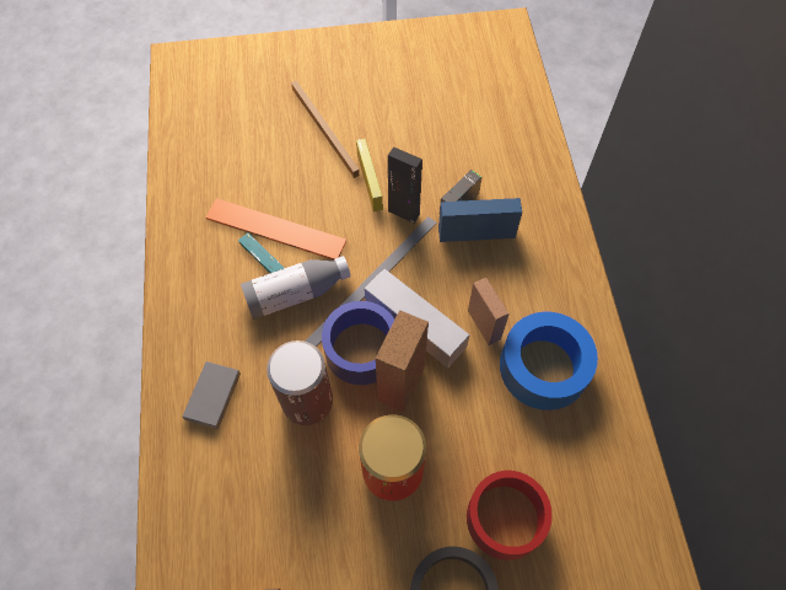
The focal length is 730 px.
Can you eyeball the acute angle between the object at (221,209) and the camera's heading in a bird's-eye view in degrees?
~69 deg

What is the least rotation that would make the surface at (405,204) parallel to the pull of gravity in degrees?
~0 deg

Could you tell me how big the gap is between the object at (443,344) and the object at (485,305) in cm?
~2.6 cm

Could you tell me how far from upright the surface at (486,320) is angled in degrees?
~0 deg

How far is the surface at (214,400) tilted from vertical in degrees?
~90 deg

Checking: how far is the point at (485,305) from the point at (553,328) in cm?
~9.8 cm

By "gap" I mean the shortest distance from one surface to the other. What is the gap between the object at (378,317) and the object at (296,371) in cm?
~1.6 cm

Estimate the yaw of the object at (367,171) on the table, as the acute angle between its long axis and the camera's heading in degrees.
~14 deg

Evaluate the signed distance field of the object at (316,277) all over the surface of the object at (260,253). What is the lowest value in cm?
~1.1 cm

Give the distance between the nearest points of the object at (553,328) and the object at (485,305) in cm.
~0.8 cm

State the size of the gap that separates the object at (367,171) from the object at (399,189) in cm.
~0.8 cm

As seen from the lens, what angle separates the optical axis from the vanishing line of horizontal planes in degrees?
~63 deg

